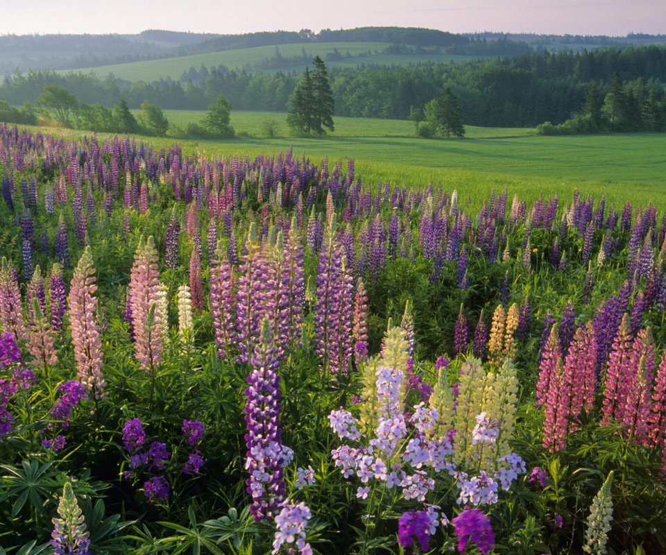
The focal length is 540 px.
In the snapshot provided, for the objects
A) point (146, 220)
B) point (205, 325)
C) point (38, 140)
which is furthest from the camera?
point (38, 140)

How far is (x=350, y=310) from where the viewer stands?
5.32 metres

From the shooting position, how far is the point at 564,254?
10.4 meters

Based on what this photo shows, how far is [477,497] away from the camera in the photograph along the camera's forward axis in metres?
2.86

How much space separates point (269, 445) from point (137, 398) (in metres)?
2.01

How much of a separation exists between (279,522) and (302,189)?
46.6 ft

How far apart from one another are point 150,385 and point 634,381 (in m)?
3.87

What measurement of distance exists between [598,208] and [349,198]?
6.37 metres

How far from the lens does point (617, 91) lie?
76.2m

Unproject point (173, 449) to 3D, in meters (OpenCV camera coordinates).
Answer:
(-1.17, 1.26, 3.93)

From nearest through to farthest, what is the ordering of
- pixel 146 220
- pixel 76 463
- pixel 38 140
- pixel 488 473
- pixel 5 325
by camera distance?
pixel 488 473, pixel 76 463, pixel 5 325, pixel 146 220, pixel 38 140

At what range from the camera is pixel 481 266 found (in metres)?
10.3

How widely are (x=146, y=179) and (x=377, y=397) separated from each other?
44.5 ft

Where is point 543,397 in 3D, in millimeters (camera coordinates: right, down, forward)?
(1841, 1046, 4680)

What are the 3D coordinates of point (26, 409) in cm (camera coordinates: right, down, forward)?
(-220, 95, 384)

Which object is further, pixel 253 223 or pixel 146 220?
pixel 146 220

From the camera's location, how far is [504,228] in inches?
475

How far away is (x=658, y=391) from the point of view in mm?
4297

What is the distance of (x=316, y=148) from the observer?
131ft

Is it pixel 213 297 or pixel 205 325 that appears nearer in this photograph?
pixel 213 297

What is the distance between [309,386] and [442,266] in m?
5.91

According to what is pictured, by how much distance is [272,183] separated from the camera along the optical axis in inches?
618

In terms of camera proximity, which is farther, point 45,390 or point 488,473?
point 45,390
